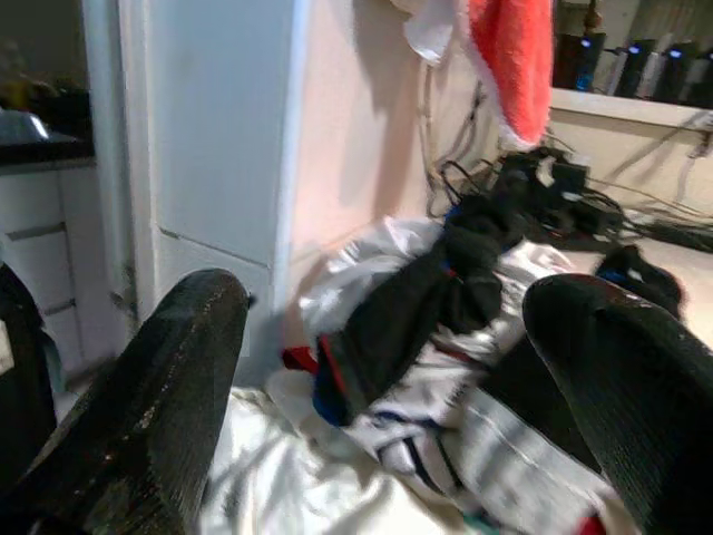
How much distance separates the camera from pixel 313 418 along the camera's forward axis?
0.292 metres

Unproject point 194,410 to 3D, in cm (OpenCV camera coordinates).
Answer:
(-2.5, 2.3, 7.1)

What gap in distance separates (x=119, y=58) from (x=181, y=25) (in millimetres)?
64

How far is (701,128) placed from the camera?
790 mm

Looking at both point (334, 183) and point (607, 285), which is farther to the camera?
point (334, 183)

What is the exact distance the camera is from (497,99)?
1.211 ft

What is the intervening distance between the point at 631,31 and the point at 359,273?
0.881 m

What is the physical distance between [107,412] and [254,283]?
1.098 feet

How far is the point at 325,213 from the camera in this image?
415mm

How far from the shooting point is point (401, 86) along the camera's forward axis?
0.484 m

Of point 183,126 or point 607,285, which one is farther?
point 183,126

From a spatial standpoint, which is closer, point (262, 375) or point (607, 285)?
point (607, 285)

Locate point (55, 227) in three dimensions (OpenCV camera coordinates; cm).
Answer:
(-72.3, -8.3, 109.9)

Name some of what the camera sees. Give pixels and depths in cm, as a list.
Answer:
- clothes (435, 289): 26.4 cm

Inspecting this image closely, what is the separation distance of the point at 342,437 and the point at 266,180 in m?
0.195

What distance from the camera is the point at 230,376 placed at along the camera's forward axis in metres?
0.094

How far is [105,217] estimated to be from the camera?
419mm

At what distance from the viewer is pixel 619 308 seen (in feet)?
0.247
